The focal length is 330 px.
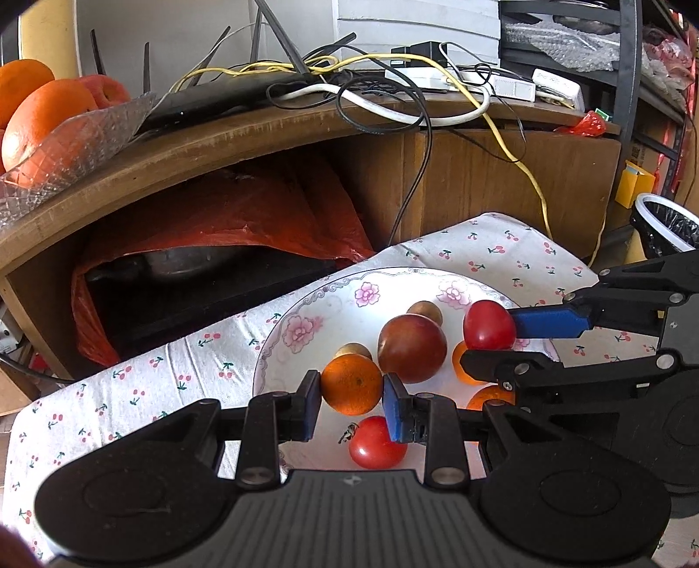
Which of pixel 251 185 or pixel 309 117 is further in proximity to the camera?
pixel 251 185

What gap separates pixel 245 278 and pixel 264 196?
0.09 m

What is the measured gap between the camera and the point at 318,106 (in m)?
0.23

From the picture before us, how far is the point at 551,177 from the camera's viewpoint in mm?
345

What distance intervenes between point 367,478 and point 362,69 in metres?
0.61

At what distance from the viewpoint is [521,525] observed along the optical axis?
0.128 ft

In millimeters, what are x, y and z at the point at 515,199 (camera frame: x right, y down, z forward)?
(201, -124, 345)

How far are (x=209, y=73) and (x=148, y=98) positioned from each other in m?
0.24

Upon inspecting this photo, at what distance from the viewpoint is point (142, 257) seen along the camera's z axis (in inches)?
10.99

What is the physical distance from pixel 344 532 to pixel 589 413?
0.09 meters

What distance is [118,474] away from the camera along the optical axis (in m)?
0.05

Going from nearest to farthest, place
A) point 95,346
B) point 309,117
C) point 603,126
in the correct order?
point 309,117, point 95,346, point 603,126

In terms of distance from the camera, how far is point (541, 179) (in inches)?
13.35

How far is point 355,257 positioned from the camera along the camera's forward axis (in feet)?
1.08

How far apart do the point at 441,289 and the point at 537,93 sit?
0.45m

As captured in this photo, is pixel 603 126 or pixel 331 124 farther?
pixel 603 126

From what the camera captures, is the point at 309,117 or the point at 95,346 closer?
the point at 309,117

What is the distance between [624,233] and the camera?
0.57 metres

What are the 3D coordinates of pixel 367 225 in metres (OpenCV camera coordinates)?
(0.023, -0.105, 0.441)

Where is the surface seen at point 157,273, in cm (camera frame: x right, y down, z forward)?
(-20.5, -3.0, 30.2)

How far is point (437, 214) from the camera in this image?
32.1 centimetres

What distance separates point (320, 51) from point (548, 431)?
0.50m

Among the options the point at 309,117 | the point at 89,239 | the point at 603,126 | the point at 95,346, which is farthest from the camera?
the point at 603,126
